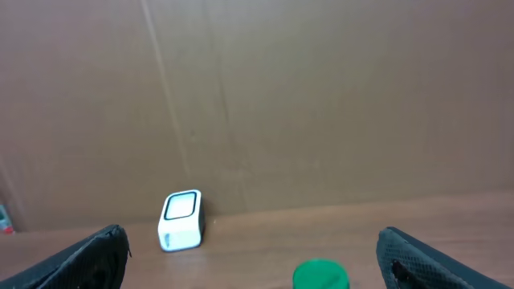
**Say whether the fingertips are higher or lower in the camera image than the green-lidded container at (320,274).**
The fingertips are higher in the camera image.

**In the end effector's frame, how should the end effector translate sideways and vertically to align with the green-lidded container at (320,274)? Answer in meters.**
It's 0.077 meters right and 0.199 meters down in the gripper's frame.

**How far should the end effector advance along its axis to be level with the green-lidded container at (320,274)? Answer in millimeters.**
Around 145 millimeters to go.

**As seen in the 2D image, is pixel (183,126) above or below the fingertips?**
In the 2D image, pixel (183,126) is above the fingertips.

